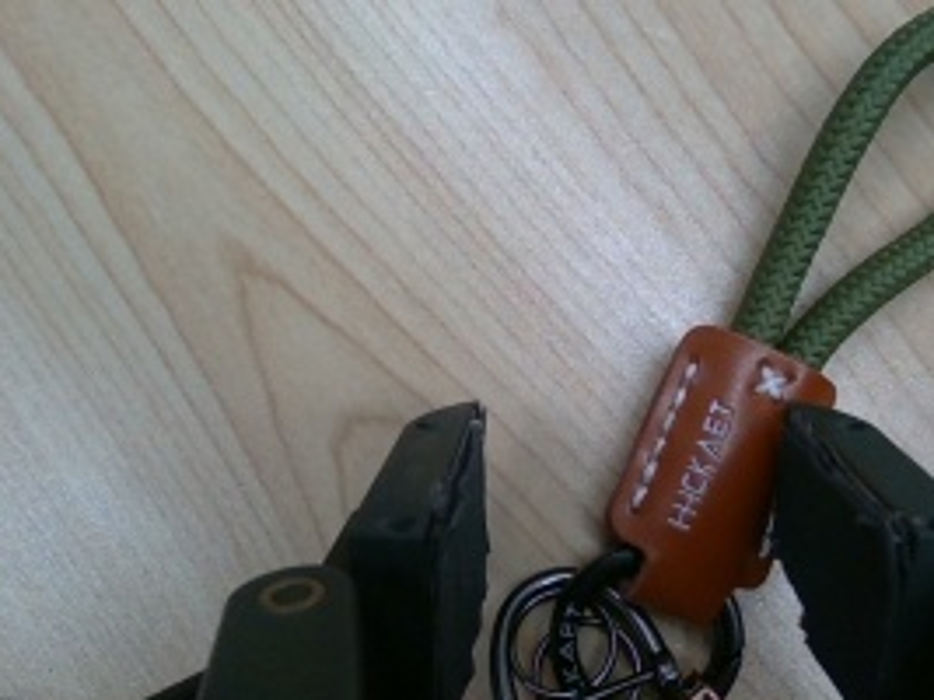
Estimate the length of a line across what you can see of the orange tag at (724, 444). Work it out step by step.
Real size ≈ 4.1 cm
Opposite edges: (660, 611), (764, 344)
Size in the image = √((764 - 660)² + (611 - 344)²) = 287 px
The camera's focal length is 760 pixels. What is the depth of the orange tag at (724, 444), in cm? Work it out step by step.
Depth = focal length × real size / size in the image = 760 × 4.1 / 287 = 10.9 cm
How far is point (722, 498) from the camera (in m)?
0.10
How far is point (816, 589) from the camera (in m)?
0.08
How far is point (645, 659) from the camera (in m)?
0.11
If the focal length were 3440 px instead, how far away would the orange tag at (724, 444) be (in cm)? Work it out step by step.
Depth = focal length × real size / size in the image = 3440 × 4.1 / 287 = 49.1 cm
